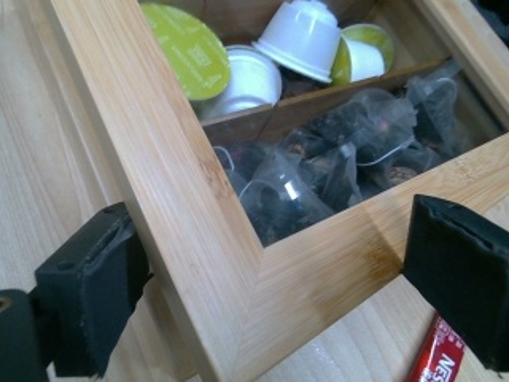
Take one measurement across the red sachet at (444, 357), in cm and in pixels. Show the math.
True size: about 2.4 cm
Endpoints: (422, 347), (460, 364)
Apparent size = sqrt((460 - 422)^2 + (364 - 347)^2) = 42 px
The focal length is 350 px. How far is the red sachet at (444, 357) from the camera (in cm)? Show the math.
Distance from the camera = focal length * true size / apparent size = 350 * 2.4 / 42 = 20.0 cm
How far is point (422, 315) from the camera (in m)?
0.222
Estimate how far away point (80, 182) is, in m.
0.183
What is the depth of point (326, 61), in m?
0.194
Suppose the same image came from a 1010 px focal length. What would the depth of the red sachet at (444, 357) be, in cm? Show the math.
Distance from the camera = focal length * true size / apparent size = 1010 * 2.4 / 42 = 57.7 cm
